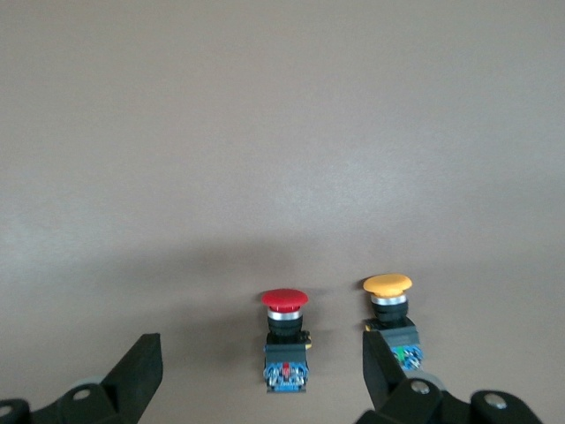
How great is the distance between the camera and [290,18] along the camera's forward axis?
1.001 feet

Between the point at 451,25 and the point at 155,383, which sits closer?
the point at 155,383

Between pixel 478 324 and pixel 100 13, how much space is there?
43.8 cm

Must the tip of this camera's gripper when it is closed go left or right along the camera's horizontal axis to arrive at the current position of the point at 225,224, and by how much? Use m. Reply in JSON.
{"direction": "left", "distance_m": 0.041}

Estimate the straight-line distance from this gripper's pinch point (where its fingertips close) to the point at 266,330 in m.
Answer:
0.143

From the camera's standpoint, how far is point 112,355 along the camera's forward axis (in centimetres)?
29.8

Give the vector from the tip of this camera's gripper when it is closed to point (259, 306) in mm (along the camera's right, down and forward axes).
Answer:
(-12, 22, 137)

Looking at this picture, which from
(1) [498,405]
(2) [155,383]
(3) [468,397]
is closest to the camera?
(1) [498,405]

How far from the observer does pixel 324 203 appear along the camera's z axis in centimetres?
30.3

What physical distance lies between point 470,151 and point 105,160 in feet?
1.070

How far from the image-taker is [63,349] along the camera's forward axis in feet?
0.977

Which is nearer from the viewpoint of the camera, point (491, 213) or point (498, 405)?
point (498, 405)

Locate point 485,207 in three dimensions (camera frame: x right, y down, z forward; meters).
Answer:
(0.179, -0.006, 0.302)

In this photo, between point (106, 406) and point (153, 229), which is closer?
point (106, 406)

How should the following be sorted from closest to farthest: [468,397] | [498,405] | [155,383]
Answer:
[498,405]
[155,383]
[468,397]

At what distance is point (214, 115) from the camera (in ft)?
0.996

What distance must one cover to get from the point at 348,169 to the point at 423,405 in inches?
9.01

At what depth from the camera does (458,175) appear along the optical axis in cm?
30.3

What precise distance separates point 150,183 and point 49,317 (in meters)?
0.148

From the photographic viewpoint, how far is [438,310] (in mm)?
300

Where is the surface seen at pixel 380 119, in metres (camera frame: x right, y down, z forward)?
(0.085, -0.084, 0.304)

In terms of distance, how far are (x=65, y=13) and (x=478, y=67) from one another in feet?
1.231

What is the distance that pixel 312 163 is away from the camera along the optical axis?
11.94 inches

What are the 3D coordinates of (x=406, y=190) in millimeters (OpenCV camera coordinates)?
(108, -21, 303)

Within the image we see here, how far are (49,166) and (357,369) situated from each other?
1.075 ft

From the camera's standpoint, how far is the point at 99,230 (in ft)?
0.988

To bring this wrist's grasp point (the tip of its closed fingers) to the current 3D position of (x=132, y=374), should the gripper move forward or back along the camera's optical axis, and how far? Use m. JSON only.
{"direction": "back", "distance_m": 0.044}
